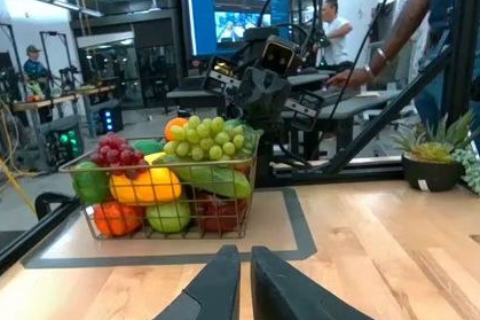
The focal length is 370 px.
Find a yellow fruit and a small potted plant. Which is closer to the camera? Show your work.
Yellow fruit: at (144, 184), depth ≈ 51.7 cm
Small potted plant: at (430, 148), depth ≈ 63.2 cm
Comparison: 51.7 < 63.2
Answer: yellow fruit
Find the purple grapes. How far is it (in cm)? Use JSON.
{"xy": [112, 154], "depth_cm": 52.8}
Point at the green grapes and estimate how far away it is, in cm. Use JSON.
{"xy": [210, 134], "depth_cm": 51.4}
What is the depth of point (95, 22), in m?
5.096
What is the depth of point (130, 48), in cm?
509.0
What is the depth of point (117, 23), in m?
5.067
